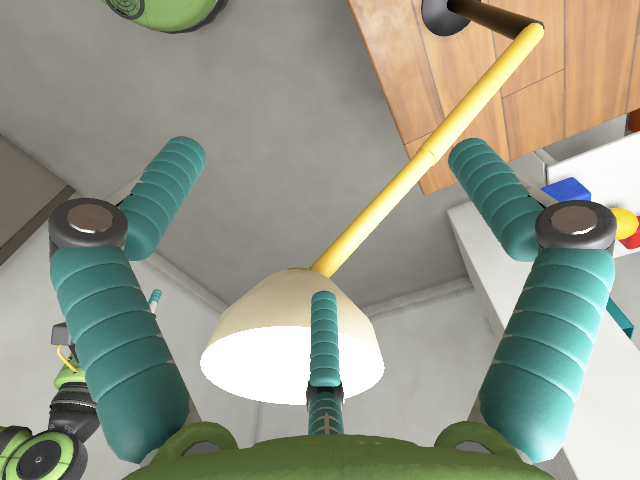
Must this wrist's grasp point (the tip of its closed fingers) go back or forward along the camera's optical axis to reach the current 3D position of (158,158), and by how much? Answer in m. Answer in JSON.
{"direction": "back", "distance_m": 0.038}

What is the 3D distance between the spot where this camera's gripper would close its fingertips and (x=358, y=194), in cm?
182.8

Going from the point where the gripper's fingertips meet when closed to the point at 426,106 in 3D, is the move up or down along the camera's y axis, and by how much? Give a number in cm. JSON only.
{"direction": "up", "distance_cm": 33.6}

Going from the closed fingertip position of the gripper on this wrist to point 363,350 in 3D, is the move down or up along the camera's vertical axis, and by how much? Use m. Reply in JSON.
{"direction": "down", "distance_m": 0.089}

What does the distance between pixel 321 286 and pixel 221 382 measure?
0.120m

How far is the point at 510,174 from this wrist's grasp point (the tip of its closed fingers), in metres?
0.068

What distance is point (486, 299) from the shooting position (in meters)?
1.684

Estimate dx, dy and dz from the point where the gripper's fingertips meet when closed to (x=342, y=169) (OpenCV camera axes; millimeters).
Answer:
(131, -408, 1666)

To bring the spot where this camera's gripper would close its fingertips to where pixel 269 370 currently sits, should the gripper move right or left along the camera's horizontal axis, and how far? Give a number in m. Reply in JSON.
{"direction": "left", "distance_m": 0.042}

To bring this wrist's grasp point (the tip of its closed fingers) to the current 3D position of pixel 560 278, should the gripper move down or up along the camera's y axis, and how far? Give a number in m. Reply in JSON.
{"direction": "down", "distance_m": 0.018}

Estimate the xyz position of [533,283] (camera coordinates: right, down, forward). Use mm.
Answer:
(45, 9, 64)

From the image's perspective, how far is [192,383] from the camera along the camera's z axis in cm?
221.7

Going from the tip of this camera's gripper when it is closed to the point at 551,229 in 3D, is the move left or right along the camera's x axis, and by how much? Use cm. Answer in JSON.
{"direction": "right", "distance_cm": 4.9}

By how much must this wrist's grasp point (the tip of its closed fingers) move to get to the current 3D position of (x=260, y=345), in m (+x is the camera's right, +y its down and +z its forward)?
(-0.044, 0.084, 0.080)

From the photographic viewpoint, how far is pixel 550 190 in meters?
1.158

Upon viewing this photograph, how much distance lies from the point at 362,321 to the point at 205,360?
0.121 metres

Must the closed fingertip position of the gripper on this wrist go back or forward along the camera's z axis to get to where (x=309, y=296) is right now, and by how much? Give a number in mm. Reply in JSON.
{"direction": "forward", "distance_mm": 85}

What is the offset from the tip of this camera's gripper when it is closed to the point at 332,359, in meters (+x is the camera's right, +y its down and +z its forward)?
(0.003, 0.065, 0.008)

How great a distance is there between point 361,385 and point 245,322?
0.124 meters

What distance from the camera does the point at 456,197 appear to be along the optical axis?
1.938 m
